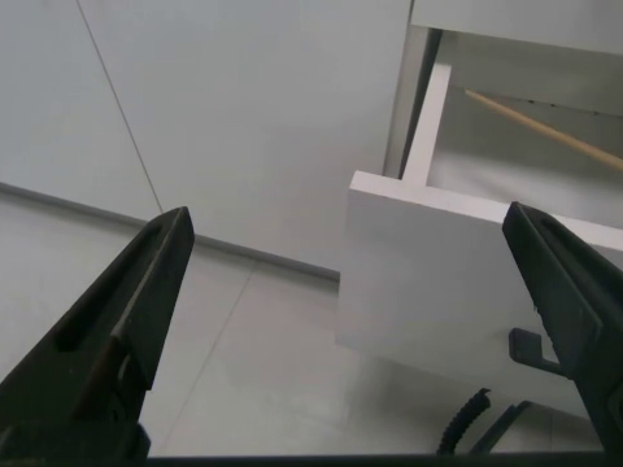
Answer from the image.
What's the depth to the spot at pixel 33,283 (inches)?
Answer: 32.5 in
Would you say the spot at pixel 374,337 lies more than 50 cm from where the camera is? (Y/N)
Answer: N
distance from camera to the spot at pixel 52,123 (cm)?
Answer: 66.3 cm
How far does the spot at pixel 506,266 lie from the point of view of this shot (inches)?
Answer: 10.5 in
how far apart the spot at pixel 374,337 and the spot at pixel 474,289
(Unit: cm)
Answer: 11.6 cm
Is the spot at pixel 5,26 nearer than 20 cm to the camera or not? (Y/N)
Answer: N
